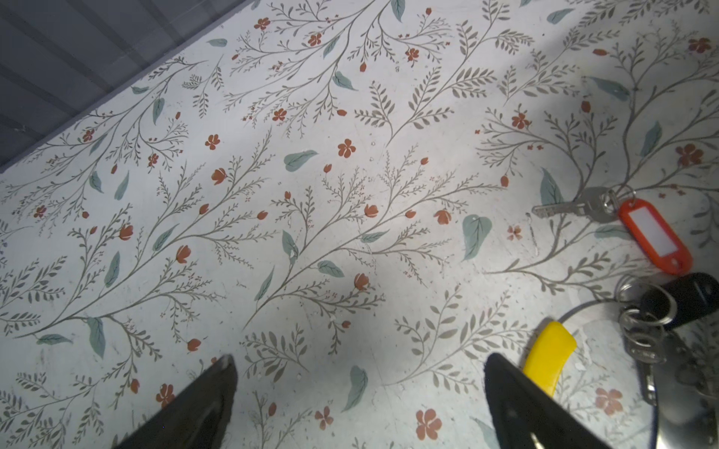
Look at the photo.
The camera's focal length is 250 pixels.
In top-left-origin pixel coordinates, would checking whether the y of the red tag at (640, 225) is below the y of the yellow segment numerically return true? Yes
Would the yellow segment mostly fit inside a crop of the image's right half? Yes
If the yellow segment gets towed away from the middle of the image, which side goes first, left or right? Right
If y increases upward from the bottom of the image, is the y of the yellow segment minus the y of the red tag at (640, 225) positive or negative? Negative
